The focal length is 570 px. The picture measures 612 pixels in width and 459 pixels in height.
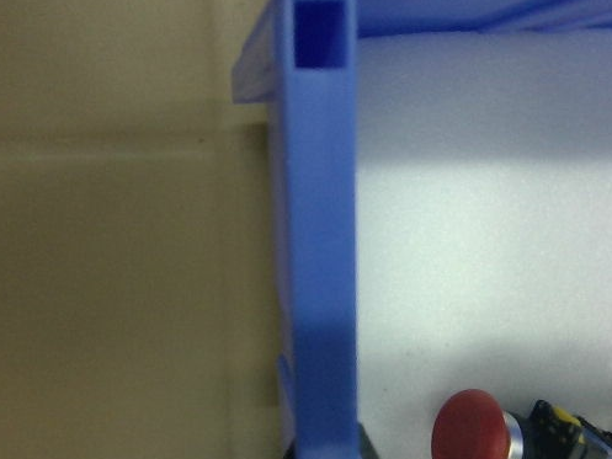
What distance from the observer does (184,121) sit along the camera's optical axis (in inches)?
10.20

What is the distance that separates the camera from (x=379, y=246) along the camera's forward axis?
27.7 centimetres

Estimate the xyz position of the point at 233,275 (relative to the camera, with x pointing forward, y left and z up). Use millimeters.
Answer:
(273, 35, -22)

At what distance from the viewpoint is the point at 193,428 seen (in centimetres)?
28.3

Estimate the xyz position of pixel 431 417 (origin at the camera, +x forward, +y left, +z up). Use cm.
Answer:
(29.7, -6.6, -9.9)

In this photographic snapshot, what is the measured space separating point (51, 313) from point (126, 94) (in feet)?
0.357

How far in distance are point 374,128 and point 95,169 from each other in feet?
0.425

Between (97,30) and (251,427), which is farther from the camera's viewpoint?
(251,427)

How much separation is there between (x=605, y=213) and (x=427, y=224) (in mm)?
92

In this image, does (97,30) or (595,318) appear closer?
(97,30)

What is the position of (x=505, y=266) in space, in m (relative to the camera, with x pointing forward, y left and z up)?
(0.289, -0.100, -0.019)

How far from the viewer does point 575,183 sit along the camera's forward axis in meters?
0.287

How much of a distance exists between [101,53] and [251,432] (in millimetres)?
195

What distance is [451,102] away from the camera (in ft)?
0.889

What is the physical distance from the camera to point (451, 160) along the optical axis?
0.276 meters

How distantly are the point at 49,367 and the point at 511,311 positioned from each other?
0.232 metres

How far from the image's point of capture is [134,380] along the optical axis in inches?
10.84

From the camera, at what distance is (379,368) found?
288mm

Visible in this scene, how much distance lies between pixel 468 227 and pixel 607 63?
0.331ft

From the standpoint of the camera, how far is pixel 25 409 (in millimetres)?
271
